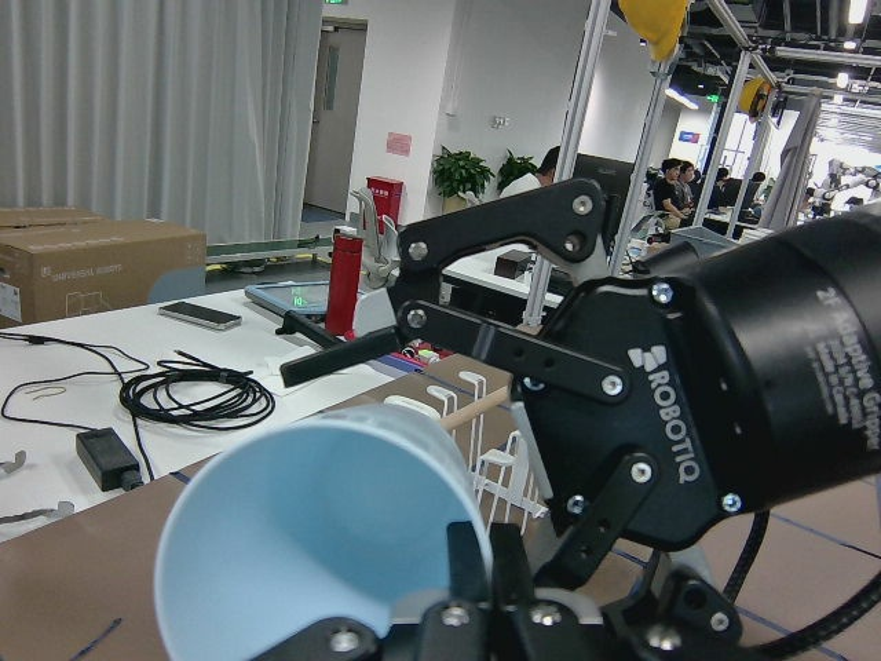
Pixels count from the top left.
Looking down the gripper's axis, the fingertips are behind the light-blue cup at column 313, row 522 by 1.6 inches.
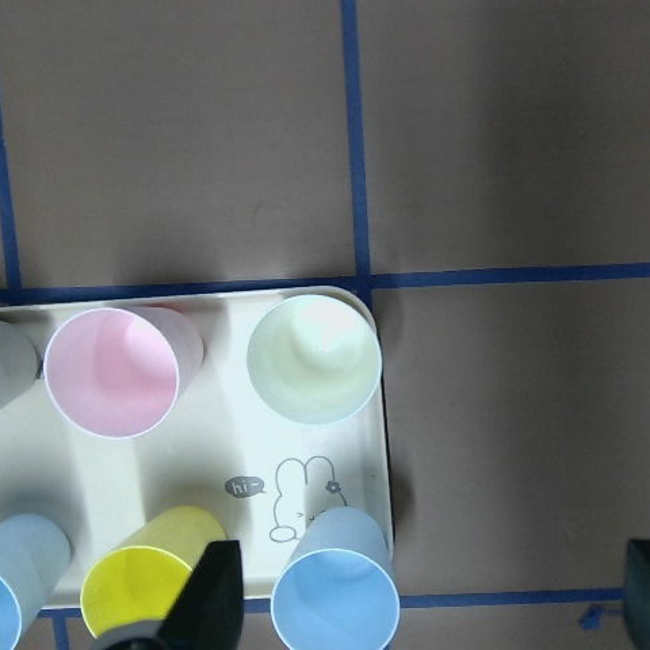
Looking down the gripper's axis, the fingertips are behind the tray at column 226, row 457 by 11.0 inches.
